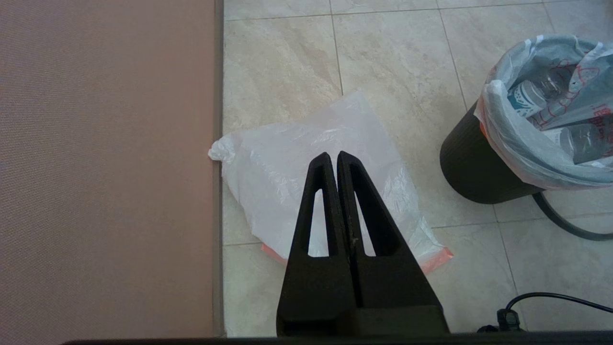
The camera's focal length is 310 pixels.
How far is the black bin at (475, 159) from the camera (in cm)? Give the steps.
Actual size ≈ 17.9 cm
Edges: (452, 130), (507, 200)
Size in pixels = sqrt((507 - 452)^2 + (200 - 130)^2) = 89 px
Distance from the camera = focal length * actual size / size in pixels = 310 * 17.9 / 89 = 62.3 cm
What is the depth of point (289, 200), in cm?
52.8
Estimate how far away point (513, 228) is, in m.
0.687
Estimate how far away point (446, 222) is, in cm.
69.1
